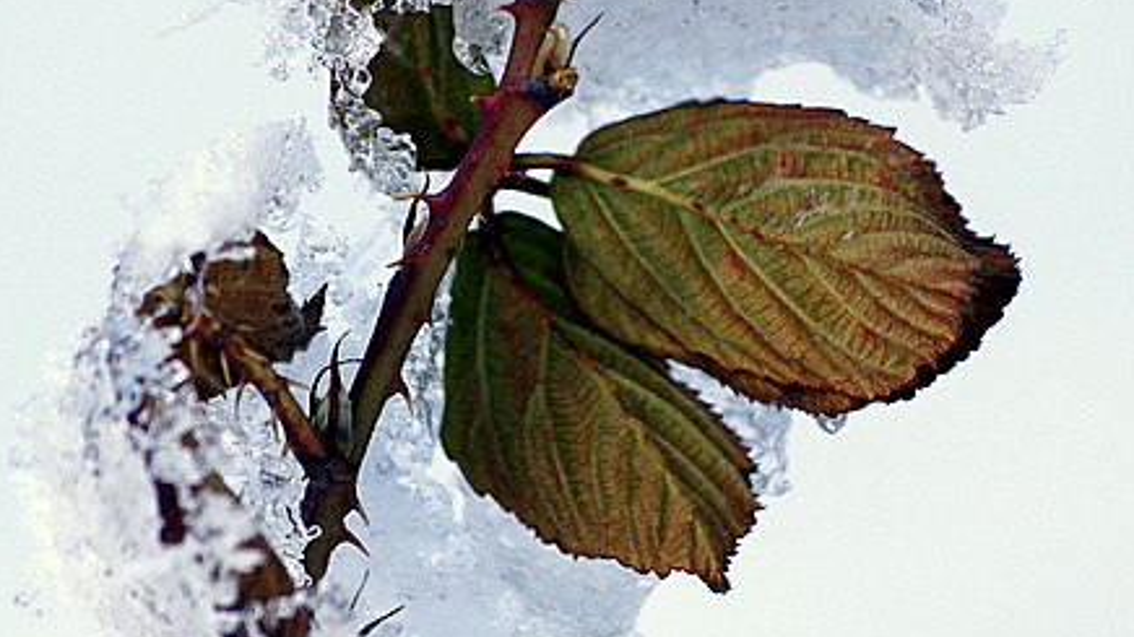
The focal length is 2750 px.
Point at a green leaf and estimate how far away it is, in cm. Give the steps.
Location: (778, 253)
Opposite edges: (555, 191), (1002, 310)
Span in the image = √((1002 − 555)² + (310 − 191)²) = 463 px
Physical span ≈ 5.2 cm
Distance = focal length × physical span / span in the image = 2750 × 5.2 / 463 = 30.9 cm
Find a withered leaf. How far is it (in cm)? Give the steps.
Location: (232, 310)
Opposite edges: (154, 323), (323, 295)
Span in the image = √((323 − 154)² + (323 − 295)²) = 171 px
Physical span ≈ 1.8 cm
Distance = focal length × physical span / span in the image = 2750 × 1.8 / 171 = 28.9 cm
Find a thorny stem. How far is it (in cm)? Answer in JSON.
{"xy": [373, 396], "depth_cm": 30.1}
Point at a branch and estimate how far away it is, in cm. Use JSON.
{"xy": [464, 188], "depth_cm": 29.9}
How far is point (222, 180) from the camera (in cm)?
28.1
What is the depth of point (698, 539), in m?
0.319
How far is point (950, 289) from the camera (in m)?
0.307
